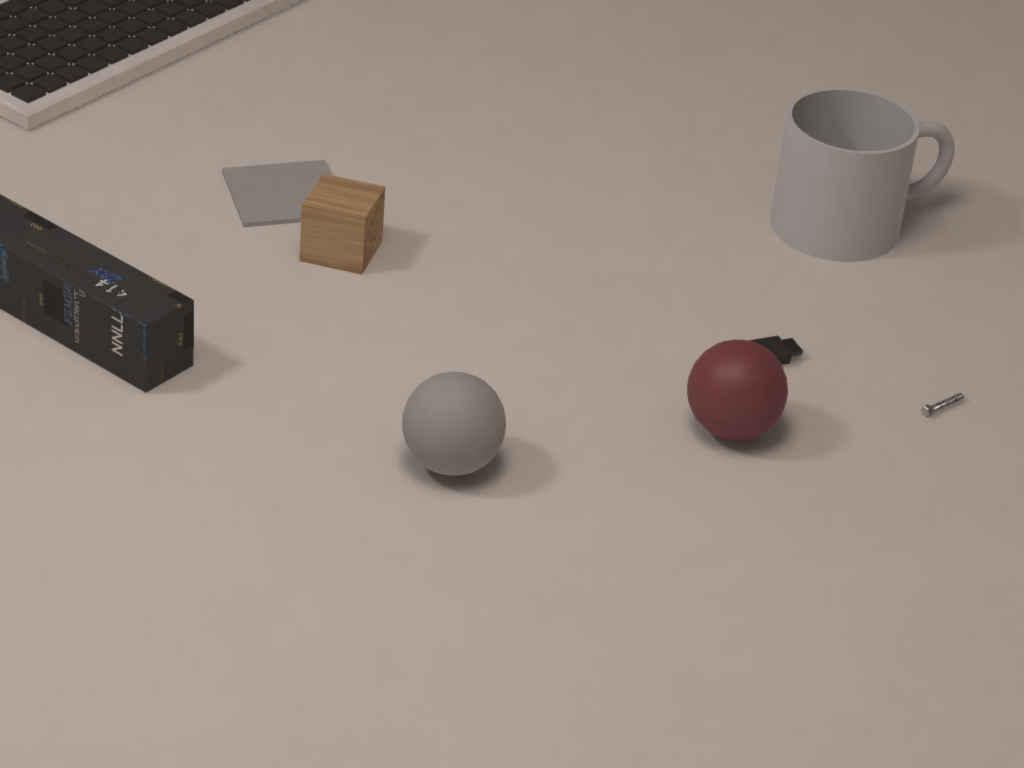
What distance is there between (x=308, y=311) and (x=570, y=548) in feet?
0.852

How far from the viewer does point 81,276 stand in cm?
147.3

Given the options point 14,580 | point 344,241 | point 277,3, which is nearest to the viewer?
point 14,580

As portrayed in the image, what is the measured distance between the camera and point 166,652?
4.229 ft

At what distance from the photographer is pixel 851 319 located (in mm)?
1584

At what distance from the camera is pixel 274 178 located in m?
1.661

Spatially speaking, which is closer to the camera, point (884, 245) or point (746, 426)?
point (746, 426)

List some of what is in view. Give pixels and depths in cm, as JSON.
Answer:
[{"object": "tile", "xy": [272, 190], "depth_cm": 164.9}, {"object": "cube", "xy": [342, 223], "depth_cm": 156.6}]

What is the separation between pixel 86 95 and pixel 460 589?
0.543 metres

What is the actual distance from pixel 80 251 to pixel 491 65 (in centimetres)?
42.2

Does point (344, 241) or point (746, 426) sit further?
point (344, 241)

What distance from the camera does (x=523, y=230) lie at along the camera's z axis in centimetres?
163.9

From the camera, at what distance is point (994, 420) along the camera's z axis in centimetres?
150.8

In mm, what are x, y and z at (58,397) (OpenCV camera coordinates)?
(-254, 8, 1456)

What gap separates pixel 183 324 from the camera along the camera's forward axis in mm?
1466

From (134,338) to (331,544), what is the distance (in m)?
0.179

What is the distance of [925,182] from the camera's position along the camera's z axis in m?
1.675

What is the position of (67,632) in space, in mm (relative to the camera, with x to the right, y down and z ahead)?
(-222, 124, 1295)
